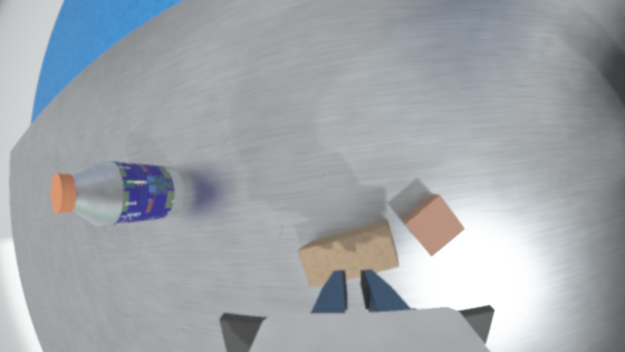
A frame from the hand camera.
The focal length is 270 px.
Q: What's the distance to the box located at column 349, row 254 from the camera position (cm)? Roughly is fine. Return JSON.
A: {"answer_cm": 17}
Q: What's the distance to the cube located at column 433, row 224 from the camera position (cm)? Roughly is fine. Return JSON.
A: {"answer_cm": 16}
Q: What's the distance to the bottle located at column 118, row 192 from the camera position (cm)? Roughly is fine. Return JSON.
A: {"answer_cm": 18}
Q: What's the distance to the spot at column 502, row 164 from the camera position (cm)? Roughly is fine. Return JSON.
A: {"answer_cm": 18}
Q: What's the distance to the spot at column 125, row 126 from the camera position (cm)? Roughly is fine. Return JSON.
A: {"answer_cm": 29}
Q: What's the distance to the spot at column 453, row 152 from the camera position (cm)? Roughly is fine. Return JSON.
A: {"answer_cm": 19}
